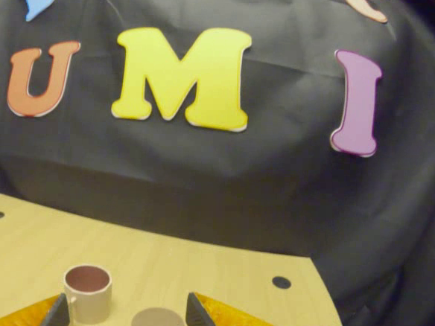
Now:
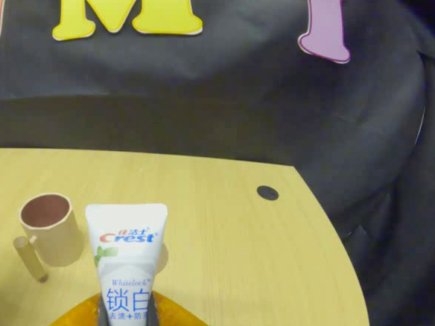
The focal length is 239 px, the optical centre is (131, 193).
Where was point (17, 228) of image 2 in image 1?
[51, 287]
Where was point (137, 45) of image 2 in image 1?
[186, 135]
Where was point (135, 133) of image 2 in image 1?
[169, 217]
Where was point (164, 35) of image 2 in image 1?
[211, 129]
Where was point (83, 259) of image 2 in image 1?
[110, 321]
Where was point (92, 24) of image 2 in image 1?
[149, 106]
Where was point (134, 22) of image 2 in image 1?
[187, 112]
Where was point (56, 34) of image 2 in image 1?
[115, 110]
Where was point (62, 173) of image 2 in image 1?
[97, 244]
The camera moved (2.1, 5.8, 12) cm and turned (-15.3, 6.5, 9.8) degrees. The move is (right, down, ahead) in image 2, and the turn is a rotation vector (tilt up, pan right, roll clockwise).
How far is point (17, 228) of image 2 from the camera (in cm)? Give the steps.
Same point in image 1: (51, 287)
Lens distortion: too large to triangulate
Depth by eye: about 44.0 cm
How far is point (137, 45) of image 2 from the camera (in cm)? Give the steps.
Same point in image 1: (186, 135)
Lens distortion: too large to triangulate
Depth by eye: about 49.3 cm
